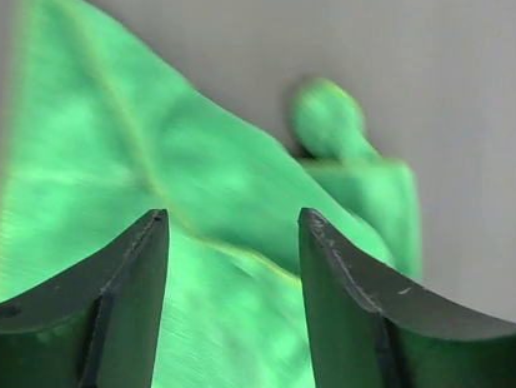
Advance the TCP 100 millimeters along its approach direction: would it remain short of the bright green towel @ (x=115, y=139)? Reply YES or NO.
NO
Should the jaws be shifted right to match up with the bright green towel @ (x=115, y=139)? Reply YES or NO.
NO
